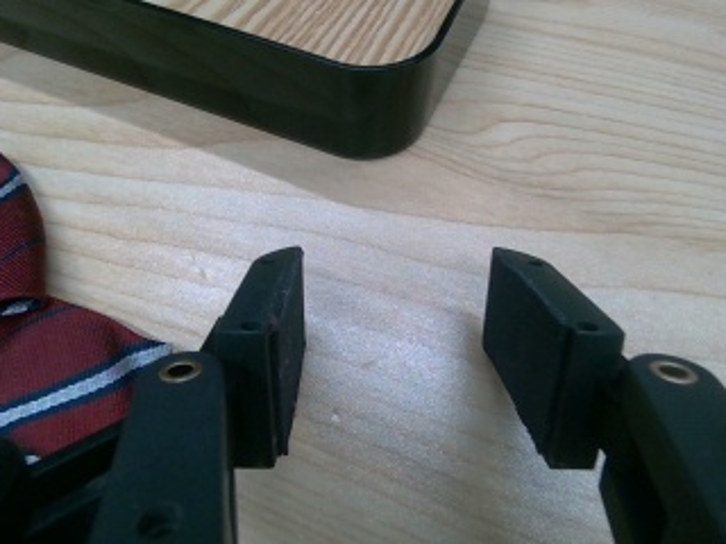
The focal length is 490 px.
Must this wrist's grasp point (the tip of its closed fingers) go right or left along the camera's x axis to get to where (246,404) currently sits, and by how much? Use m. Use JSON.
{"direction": "left", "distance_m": 0.024}

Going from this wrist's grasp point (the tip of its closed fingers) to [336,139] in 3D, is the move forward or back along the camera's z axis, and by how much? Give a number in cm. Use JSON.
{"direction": "forward", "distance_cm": 1.9}

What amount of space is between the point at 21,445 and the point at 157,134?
8.7 cm

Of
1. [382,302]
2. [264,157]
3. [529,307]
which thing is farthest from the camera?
[264,157]

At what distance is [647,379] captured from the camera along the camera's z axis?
0.208 ft

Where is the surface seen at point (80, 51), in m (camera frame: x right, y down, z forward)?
(-0.085, -0.067, 0.147)

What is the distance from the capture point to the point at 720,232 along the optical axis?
129 millimetres

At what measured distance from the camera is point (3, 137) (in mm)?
141

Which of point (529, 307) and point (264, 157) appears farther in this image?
point (264, 157)

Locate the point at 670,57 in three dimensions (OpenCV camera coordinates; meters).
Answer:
(0.101, -0.070, 0.162)

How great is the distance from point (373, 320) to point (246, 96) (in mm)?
70

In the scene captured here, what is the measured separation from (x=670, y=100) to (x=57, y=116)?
0.609 feet

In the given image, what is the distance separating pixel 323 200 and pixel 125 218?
0.052 m

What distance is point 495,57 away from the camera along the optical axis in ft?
0.524

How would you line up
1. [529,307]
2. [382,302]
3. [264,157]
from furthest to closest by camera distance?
1. [264,157]
2. [382,302]
3. [529,307]

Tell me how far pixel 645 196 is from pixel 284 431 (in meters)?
0.115

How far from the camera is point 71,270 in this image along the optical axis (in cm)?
12.0

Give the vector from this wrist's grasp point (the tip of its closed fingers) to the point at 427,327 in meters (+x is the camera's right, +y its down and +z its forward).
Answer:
(0.008, 0.006, 0.001)

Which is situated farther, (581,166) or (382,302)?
(581,166)

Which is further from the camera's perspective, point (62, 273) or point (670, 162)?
point (670, 162)

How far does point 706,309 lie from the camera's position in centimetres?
11.8

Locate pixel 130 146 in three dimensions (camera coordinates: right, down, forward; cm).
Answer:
(-6.6, -3.6, 13.9)

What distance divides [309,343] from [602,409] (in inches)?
2.44

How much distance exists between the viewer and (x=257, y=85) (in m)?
0.126

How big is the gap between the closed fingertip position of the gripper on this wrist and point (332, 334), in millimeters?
16

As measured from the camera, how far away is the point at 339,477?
98 millimetres

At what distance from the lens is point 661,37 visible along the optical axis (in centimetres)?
16.7
